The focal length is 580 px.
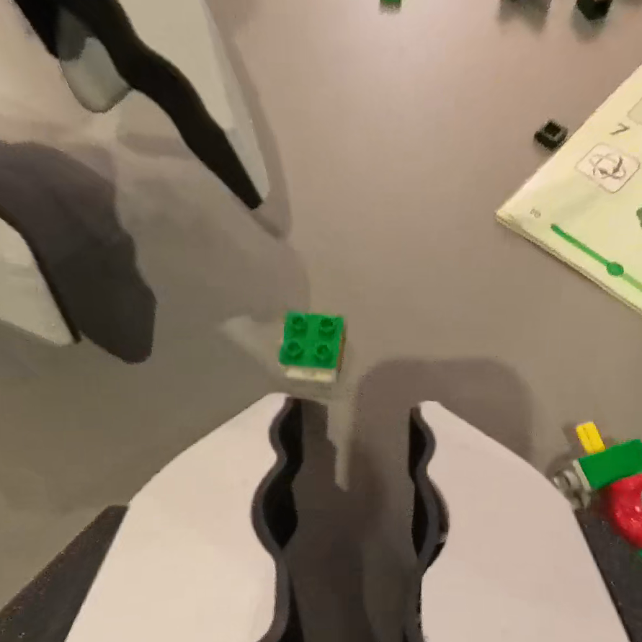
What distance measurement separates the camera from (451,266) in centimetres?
18.6

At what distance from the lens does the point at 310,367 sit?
16.2 centimetres

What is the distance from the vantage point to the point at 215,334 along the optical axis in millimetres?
178

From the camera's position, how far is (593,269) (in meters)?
0.180

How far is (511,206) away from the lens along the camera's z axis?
0.637ft

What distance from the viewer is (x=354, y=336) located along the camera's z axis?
6.87 inches

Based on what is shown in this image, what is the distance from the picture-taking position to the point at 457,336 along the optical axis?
0.172 meters

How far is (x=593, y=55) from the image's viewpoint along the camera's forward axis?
9.04 inches

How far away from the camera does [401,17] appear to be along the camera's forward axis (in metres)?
0.246
